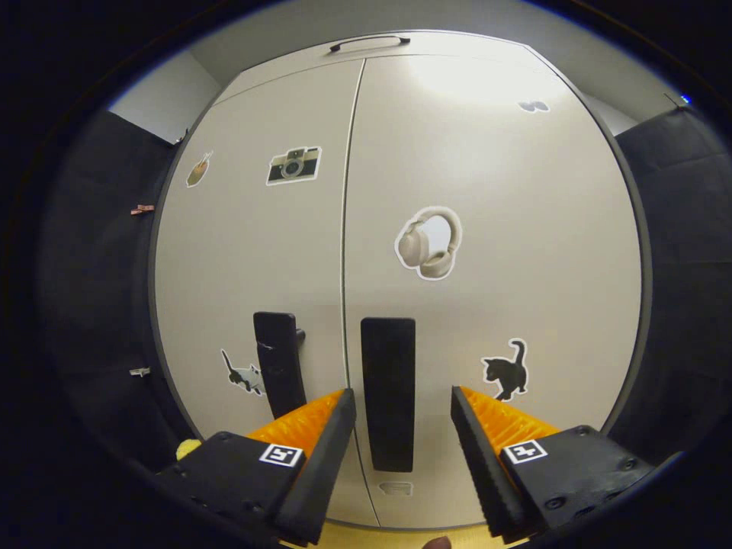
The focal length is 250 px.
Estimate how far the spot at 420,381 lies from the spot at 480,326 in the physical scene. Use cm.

6.1

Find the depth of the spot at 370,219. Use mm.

170

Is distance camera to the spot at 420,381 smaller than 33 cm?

yes

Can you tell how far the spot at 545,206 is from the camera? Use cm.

14.5

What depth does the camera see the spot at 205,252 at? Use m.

0.201

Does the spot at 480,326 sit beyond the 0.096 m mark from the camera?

yes

